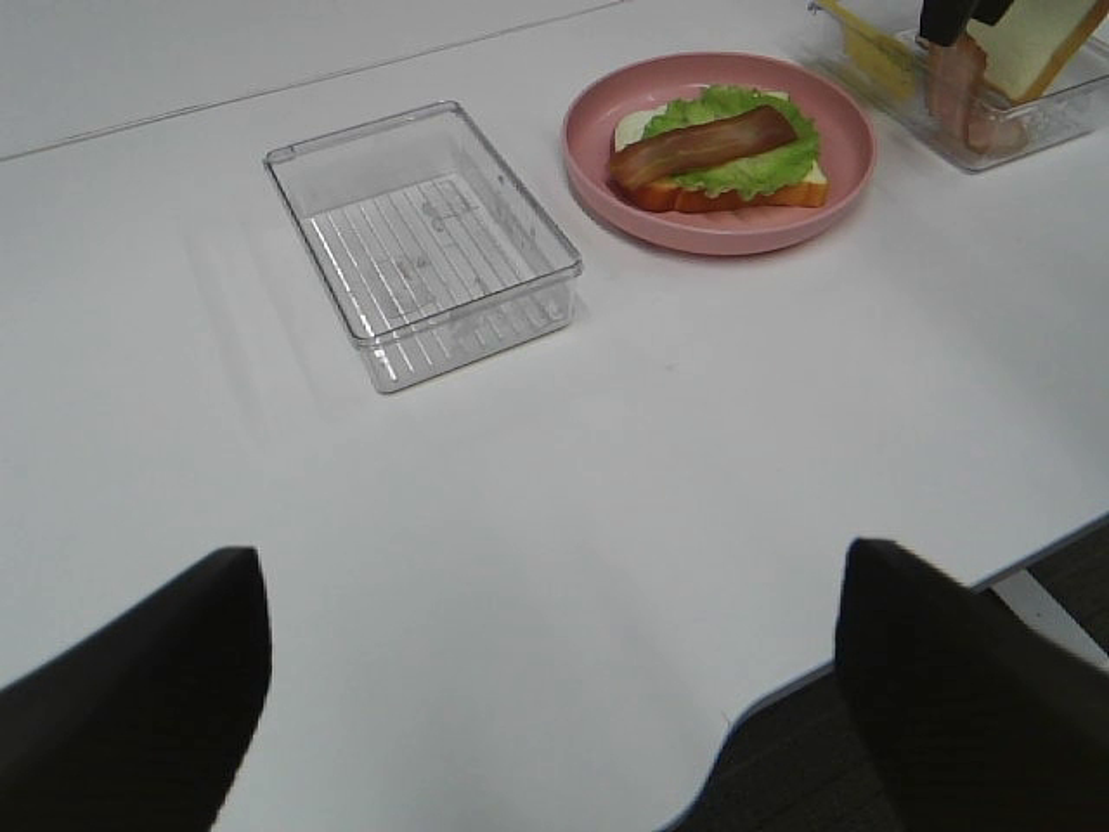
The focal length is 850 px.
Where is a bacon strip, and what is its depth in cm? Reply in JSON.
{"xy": [702, 146], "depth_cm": 55.3}
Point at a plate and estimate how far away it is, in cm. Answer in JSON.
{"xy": [645, 85], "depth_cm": 63.6}
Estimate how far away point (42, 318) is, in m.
0.519
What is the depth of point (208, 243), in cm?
56.1
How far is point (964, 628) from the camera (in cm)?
9.2
